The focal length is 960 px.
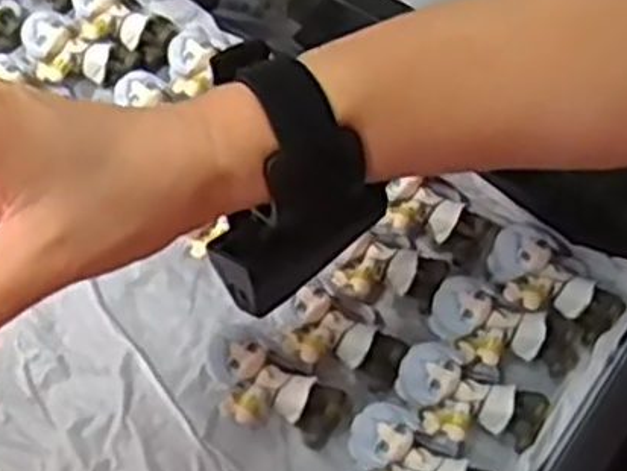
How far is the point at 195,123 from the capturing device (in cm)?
30.9

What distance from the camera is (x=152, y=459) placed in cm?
40.2

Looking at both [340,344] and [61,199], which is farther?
[340,344]

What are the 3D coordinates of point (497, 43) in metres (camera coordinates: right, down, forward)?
(0.063, -0.066, 0.325)

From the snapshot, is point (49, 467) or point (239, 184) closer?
point (239, 184)

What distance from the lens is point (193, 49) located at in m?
0.474

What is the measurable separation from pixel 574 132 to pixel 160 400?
0.207m

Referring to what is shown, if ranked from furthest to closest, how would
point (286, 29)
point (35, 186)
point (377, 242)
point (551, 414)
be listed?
point (286, 29) > point (377, 242) > point (551, 414) > point (35, 186)

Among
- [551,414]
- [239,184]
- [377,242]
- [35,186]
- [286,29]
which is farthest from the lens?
[286,29]

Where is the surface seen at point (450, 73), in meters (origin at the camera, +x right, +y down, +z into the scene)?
(0.046, -0.055, 0.321)

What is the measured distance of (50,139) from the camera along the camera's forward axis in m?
0.279

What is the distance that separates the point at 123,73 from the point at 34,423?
17.8cm

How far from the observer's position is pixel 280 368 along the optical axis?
404 mm

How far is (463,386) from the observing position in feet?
1.285

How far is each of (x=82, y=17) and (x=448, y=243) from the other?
22.2cm

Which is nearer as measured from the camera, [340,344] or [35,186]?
[35,186]

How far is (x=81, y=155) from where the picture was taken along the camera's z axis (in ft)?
0.923

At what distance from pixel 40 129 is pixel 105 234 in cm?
3.5

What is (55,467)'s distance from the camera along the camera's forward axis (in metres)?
0.400

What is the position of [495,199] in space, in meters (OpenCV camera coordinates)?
(0.083, -0.016, 0.432)

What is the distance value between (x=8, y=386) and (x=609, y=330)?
10.21 inches

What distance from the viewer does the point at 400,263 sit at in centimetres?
41.9

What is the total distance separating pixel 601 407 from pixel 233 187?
144 mm
